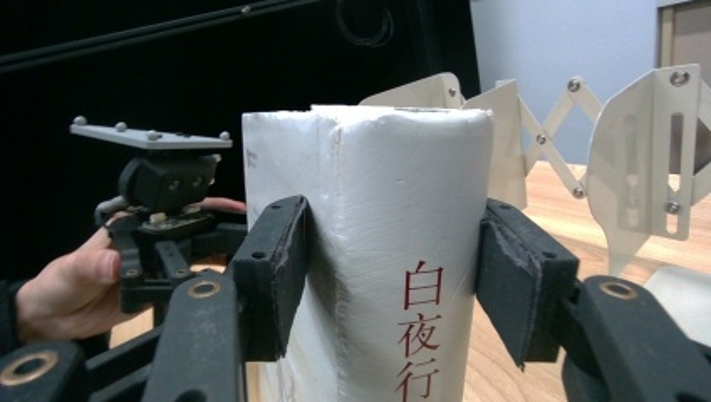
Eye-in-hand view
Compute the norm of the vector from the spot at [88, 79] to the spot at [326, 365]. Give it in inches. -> My estimate is 50 inches.
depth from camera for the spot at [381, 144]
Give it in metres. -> That's 0.08 metres.
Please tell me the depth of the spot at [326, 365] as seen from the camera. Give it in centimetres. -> 10 centimetres or so.
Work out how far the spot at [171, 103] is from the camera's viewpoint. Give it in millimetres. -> About 1163 millimetres from the camera.
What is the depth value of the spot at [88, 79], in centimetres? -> 103 centimetres or so.
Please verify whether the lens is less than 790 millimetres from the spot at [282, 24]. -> No
